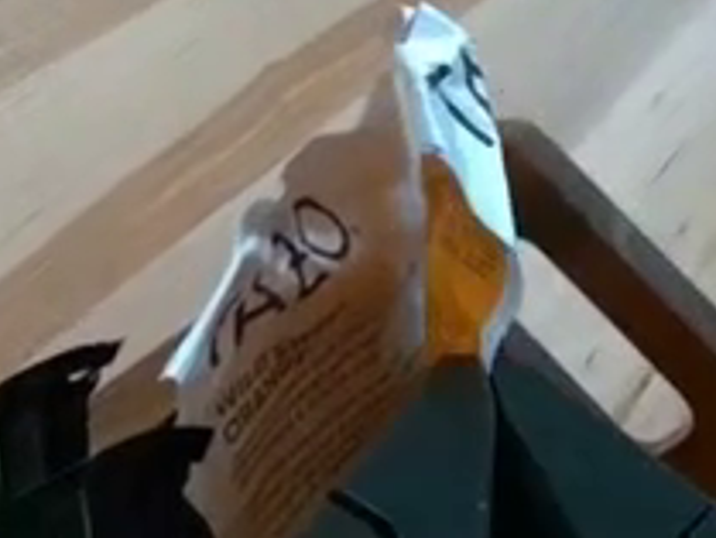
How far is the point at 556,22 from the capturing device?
29.9cm

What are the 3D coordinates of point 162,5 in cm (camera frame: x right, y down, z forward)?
(-4.2, -5.7, 24.1)

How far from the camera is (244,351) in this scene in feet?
0.391

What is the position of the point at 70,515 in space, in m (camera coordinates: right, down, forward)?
(-0.027, 0.023, 0.105)

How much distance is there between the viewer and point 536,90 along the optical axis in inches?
11.02

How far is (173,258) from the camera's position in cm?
20.9

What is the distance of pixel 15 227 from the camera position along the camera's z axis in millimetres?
199

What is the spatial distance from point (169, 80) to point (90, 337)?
0.063 meters

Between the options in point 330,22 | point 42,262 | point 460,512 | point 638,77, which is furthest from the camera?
point 638,77

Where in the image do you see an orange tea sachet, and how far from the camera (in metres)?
[368, 340], 0.112 metres

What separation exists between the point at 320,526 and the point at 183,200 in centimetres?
15.2

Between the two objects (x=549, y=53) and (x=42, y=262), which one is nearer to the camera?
(x=42, y=262)

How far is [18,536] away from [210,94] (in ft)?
0.477

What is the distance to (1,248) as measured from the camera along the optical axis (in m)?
0.196

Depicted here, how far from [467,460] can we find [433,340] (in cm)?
2.6

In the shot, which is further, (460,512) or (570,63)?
(570,63)

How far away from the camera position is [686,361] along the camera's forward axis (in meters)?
0.166

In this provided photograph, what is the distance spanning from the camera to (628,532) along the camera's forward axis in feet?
0.233
